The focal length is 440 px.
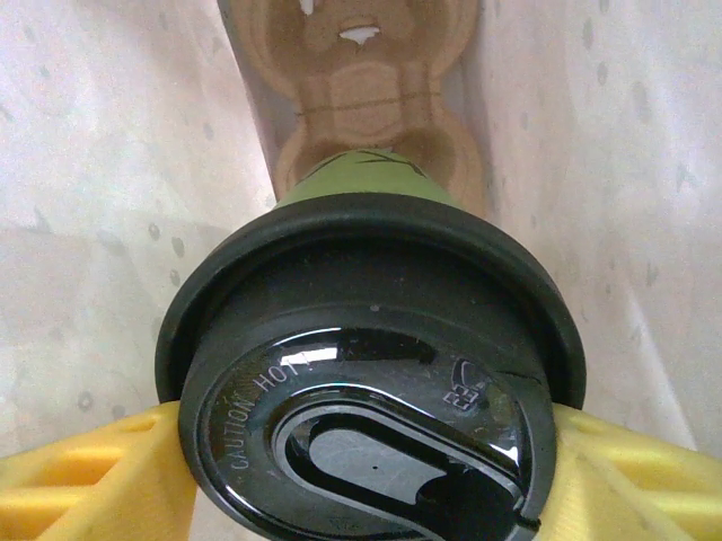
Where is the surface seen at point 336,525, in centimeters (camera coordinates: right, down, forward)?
(-0.4, 5.1, 8.8)

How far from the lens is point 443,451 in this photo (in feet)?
0.242

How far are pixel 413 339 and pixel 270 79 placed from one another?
0.598 feet

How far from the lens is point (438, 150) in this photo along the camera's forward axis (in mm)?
233

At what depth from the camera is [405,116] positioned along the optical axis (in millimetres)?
225

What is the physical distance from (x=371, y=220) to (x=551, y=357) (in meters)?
0.045

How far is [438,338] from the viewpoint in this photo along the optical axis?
0.064m

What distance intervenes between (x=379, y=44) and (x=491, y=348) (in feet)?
0.656

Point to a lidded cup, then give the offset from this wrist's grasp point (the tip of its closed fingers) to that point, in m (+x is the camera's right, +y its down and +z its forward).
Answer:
(372, 372), offset (0.001, -0.018, -0.026)

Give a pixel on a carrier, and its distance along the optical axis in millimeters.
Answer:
[367,68], 214 millimeters

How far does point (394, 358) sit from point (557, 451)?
0.036m

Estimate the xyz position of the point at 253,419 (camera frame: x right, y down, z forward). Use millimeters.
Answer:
(-18, 25, 75)

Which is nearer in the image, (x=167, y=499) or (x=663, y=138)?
(x=167, y=499)

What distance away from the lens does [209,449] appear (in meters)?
0.079

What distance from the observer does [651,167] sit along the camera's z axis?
249 millimetres

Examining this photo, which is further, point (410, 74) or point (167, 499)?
point (410, 74)

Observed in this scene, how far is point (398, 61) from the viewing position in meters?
0.217

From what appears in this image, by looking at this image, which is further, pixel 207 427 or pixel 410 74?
pixel 410 74

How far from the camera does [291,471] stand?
78mm
